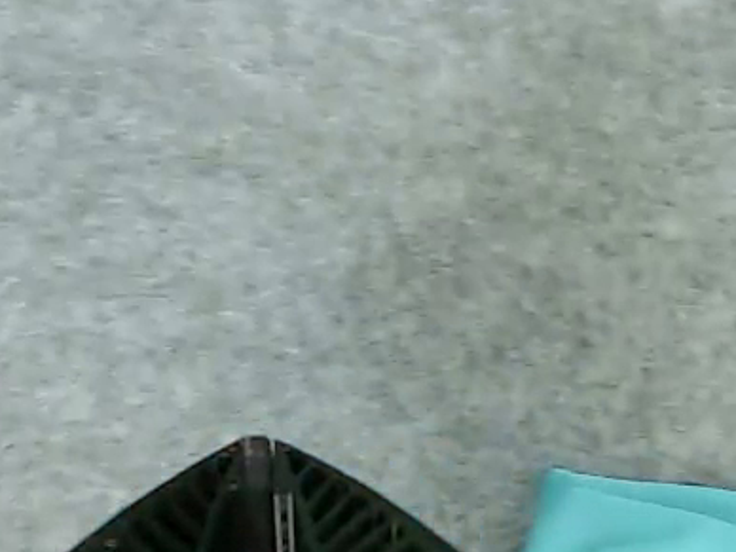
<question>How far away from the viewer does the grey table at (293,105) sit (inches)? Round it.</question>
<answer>10in.</answer>
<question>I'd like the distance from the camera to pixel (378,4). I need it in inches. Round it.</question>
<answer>10in.</answer>
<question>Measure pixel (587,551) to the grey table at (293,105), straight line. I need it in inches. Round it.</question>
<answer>6in.</answer>
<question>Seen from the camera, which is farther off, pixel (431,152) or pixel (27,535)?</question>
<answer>Pixel (431,152).</answer>
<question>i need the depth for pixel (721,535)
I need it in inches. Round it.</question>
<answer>9in.</answer>
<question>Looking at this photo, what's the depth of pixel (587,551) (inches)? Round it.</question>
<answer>9in.</answer>
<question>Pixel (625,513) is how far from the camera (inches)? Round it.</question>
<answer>9in.</answer>
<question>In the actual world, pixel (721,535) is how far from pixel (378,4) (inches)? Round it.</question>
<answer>7in.</answer>
